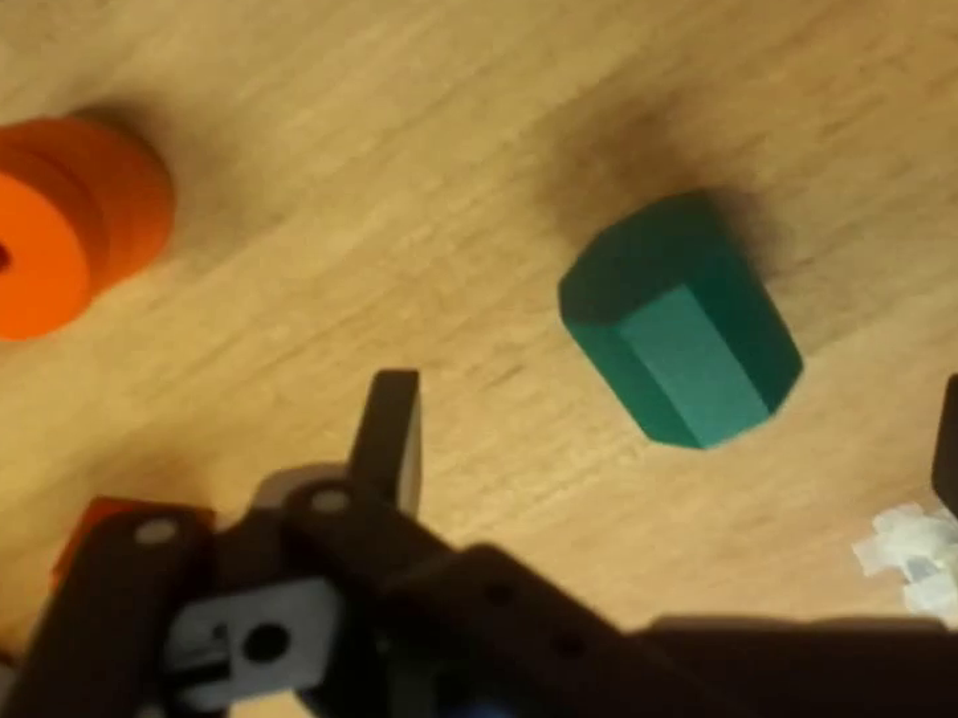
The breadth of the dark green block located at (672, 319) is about 3.7 cm.
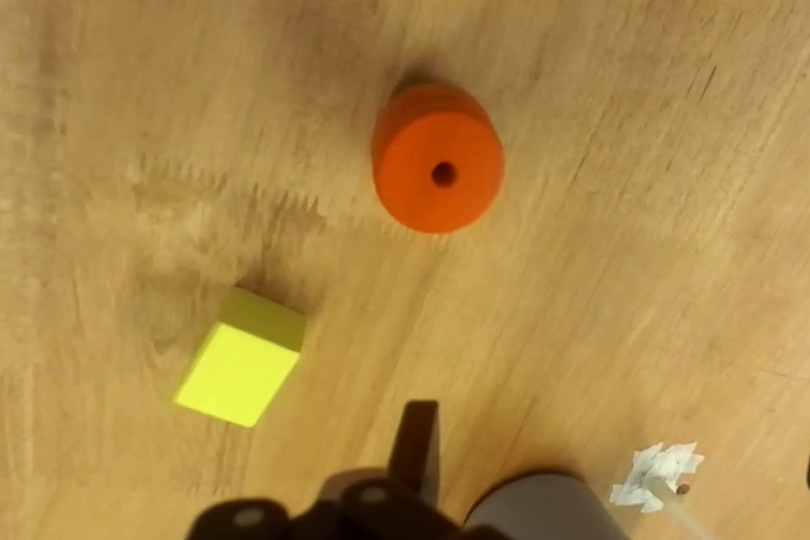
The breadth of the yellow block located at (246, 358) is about 2.8 cm.
